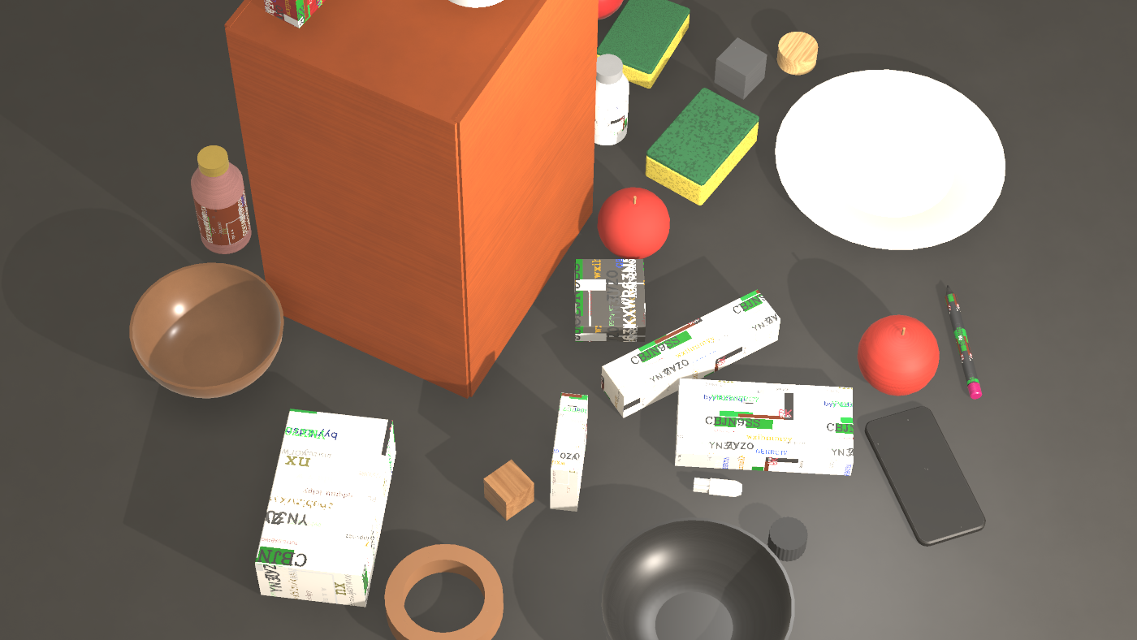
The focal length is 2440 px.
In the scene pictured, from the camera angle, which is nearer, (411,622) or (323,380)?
(411,622)

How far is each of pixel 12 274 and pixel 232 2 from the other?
419mm

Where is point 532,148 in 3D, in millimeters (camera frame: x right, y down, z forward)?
(-34, -159, 2261)

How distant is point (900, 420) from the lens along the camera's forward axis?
2381 millimetres

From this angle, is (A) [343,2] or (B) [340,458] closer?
(A) [343,2]

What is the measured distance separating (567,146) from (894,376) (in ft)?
1.269

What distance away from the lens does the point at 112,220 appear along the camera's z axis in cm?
252.1

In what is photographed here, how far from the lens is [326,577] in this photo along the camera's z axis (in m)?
2.229

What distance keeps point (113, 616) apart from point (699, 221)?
2.375 ft

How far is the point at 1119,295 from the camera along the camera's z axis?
8.133 ft

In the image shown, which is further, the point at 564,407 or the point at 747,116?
the point at 747,116

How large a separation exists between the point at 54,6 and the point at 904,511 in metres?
1.094

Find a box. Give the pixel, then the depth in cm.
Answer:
(689, 352), 238.7 cm

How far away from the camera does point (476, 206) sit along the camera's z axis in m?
2.180

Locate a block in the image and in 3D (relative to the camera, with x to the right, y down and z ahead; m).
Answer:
(508, 490), at (-0.056, 0.161, 2.303)

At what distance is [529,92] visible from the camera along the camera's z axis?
2190 mm

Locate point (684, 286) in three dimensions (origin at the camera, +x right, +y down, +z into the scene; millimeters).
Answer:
(118, -34, 2480)

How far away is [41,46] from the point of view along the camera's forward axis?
2.655 meters

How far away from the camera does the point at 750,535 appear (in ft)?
7.411
